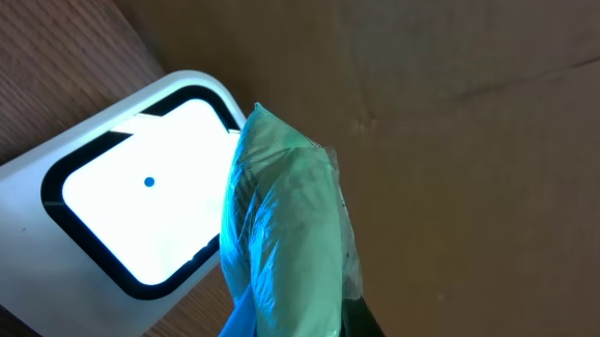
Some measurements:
[request] Point x=59, y=321 is how far from point x=30, y=29? Give it in centimetres. Round it.
[reply] 15 centimeters
[request] Point x=582, y=86 is how far from point x=341, y=24? Give it in centimetres. Round it.
[reply] 13 centimeters
[request] Point x=523, y=247 is how far from point x=399, y=202? Give it in centimetres. Round it.
[reply] 9 centimeters
[request] distance camera point x=30, y=29
Give it in centimetres. Round it.
[reply] 18 centimeters
[request] How far away does point x=523, y=247 sit from the point where this was shot? Give it in centimetres. Round it.
[reply] 24 centimeters
